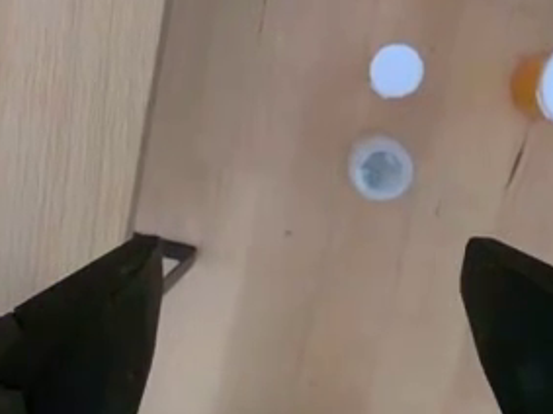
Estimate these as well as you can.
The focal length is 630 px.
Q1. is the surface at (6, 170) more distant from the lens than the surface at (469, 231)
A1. Nope

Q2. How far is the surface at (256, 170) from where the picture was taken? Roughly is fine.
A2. 39 centimetres

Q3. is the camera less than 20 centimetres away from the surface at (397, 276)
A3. Nope

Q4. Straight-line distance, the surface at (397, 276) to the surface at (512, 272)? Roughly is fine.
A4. 31 centimetres

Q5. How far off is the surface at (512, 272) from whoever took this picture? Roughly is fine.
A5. 9 centimetres

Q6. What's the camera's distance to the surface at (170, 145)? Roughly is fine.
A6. 39 centimetres

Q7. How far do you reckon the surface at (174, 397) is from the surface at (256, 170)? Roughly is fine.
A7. 16 centimetres

